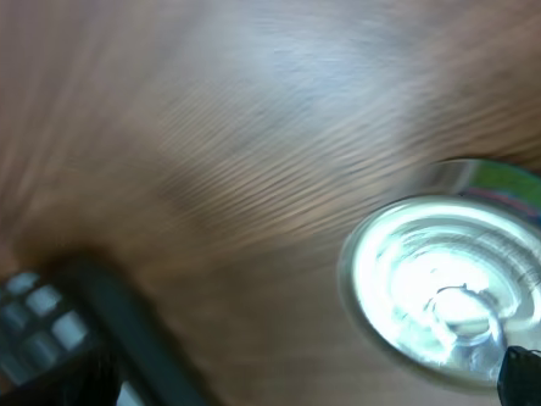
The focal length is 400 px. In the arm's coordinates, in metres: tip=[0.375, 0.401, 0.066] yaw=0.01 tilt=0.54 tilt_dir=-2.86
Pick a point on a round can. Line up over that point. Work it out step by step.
Round can: pixel (466, 266)
Spot straight below the gripper: (378, 263)
Offset right in the image ~ 0.026 m
Offset up in the image ~ 0.008 m
Image right, in the arm's axes = (cos(yaw), sin(yaw)) = (cos(0.01), sin(0.01)) = (1.000, 0.010)
Image up, in the arm's axes = (-sin(yaw), cos(yaw)) = (-0.010, 1.000)
Move = offset right * image right + offset up * image up = 0.026 * (1.000, 0.010) + 0.008 * (-0.010, 1.000) = (0.026, 0.008) m
Target = tip + move = (0.375, 0.401) + (0.026, 0.008) = (0.401, 0.409) m
Distance to move = sqrt(0.026**2 + 0.008**2) = 0.027 m
Lined up to begin with (within 0.02 m)? 0.027 >= 0.02, so no
